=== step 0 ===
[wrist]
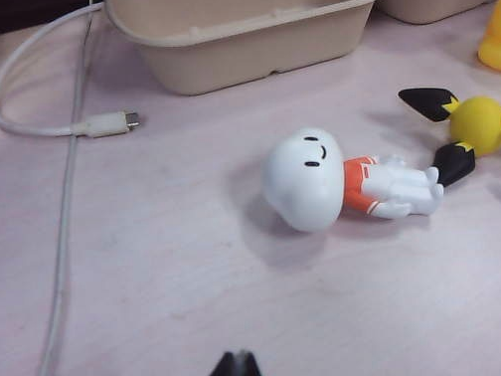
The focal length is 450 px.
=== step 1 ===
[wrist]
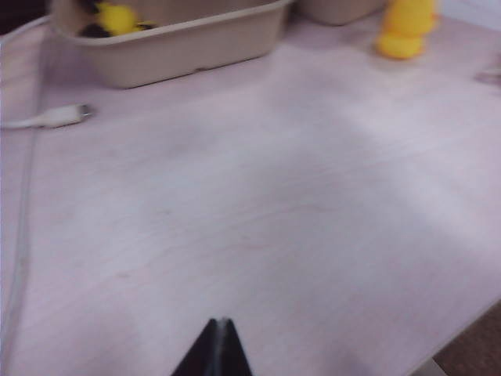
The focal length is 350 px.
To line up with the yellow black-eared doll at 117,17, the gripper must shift left.
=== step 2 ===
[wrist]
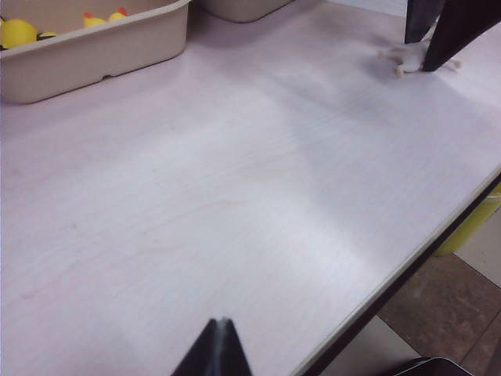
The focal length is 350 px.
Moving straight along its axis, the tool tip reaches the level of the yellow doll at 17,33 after 8.8 inches.
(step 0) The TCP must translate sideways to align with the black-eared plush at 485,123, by 4.4 inches to the right.
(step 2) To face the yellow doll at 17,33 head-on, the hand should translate 6.8 inches to the left and 2.1 inches up.
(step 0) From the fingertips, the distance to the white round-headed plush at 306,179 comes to 4.4 inches.
